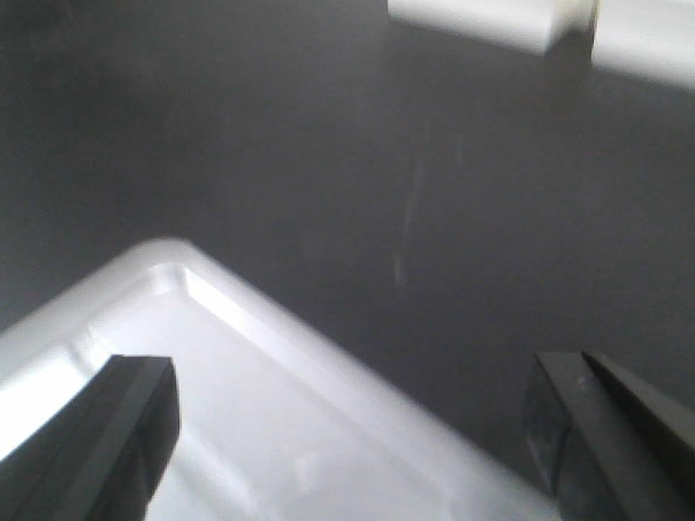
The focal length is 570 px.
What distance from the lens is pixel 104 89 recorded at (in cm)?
37.8

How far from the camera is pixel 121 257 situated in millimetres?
255

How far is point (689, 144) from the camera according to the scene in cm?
30.6

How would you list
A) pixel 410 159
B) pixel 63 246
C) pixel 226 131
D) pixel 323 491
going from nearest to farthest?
pixel 323 491 → pixel 63 246 → pixel 410 159 → pixel 226 131

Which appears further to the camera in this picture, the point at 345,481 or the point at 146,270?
the point at 146,270

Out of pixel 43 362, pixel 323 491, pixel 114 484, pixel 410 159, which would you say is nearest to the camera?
pixel 114 484

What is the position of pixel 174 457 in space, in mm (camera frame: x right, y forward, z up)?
(-54, 182, -61)

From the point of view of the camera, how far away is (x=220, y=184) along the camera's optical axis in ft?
0.96

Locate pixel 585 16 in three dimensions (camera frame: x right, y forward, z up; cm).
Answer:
(14.5, 34.6, 14.9)

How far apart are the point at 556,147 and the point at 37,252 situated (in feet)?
0.86

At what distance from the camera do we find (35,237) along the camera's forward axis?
26.8 cm

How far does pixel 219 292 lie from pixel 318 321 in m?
0.04

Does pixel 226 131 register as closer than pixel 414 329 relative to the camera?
No

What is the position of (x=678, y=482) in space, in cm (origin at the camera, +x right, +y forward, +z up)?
(4.3, 7.5, -2.9)

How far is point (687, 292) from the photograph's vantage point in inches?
9.11

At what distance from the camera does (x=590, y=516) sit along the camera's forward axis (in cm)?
8.1

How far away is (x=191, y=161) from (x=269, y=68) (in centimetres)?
11.9

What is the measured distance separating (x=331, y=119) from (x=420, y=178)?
0.08 m

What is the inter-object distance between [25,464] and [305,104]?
0.30 meters

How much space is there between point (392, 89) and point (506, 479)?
25.9 centimetres

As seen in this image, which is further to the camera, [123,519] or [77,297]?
[77,297]

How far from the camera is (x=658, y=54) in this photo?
1.031ft

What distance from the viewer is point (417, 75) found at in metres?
0.38
